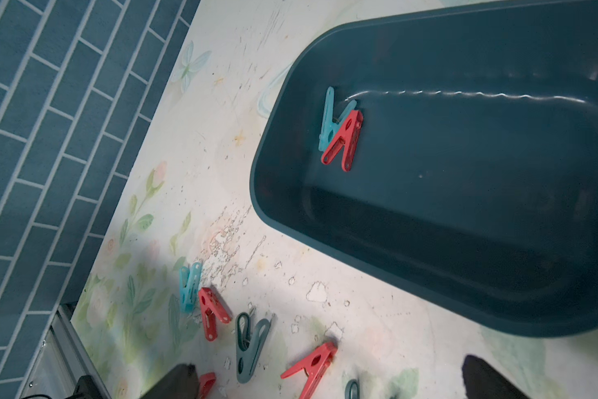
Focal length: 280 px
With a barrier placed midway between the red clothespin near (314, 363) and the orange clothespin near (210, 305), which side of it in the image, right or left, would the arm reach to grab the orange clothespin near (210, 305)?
Left
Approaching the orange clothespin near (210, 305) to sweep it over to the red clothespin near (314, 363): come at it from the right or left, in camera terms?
Left
